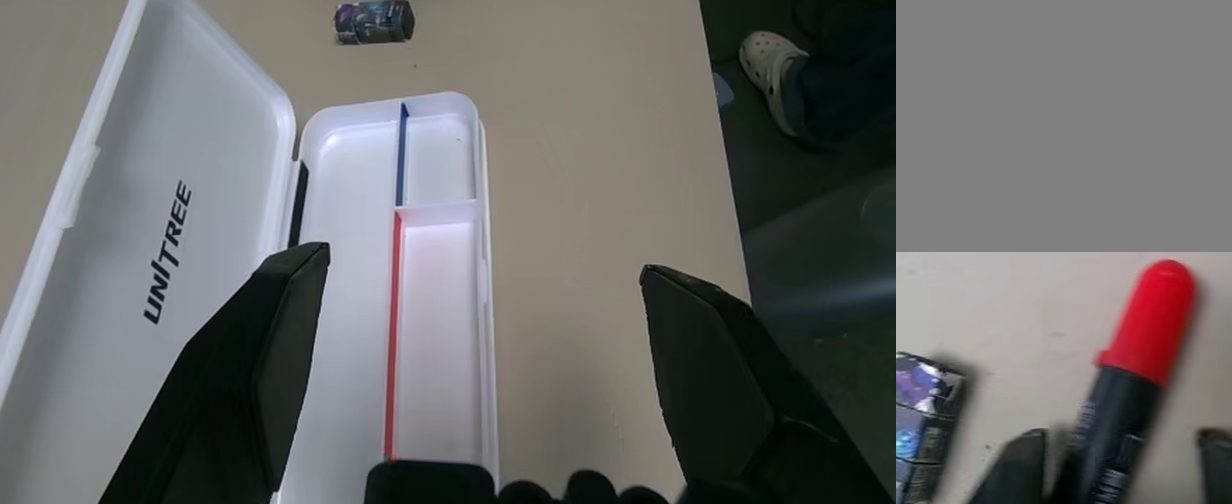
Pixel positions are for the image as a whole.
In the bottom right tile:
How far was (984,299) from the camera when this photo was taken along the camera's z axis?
0.137 metres

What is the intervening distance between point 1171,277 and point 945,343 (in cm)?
6.7

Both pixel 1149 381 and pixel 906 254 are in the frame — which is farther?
pixel 906 254

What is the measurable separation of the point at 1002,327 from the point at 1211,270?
2.43 inches

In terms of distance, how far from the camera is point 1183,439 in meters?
0.124

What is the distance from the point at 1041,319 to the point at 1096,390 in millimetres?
27

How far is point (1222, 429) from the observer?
12.2 cm

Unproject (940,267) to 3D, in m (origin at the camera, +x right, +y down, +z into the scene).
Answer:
(-0.037, -0.033, 0.141)

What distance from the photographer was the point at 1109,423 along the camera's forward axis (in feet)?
0.391

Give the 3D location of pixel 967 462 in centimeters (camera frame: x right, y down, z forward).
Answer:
(-2.8, 2.4, 13.1)

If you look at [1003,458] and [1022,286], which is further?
[1022,286]

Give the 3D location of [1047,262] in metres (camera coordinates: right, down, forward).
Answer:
(-0.005, -0.033, 0.136)

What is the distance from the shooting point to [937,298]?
0.455ft

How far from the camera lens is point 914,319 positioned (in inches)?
5.46

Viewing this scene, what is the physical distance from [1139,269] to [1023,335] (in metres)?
0.038

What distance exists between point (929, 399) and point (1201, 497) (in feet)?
0.259

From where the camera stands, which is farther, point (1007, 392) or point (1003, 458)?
point (1007, 392)

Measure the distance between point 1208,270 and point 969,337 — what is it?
2.79 inches

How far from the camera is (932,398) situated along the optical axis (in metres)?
0.125

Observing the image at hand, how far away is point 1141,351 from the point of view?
0.400 feet

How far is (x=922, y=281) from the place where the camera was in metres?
0.141
